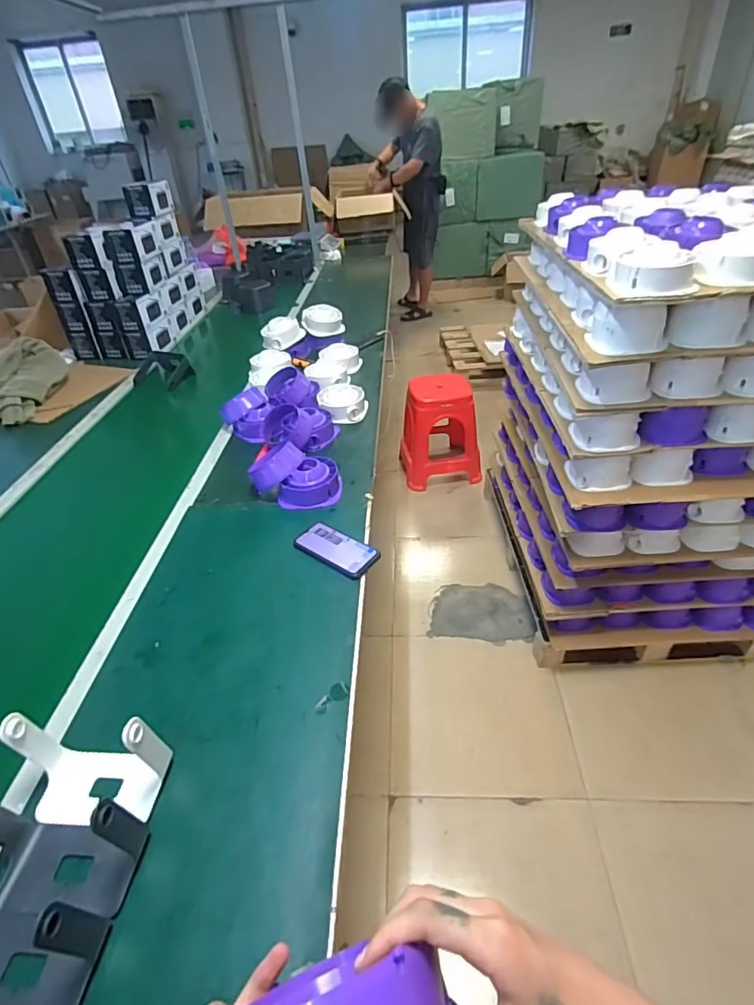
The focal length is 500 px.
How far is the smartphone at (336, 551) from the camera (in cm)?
94.0
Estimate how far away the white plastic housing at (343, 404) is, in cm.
136.7
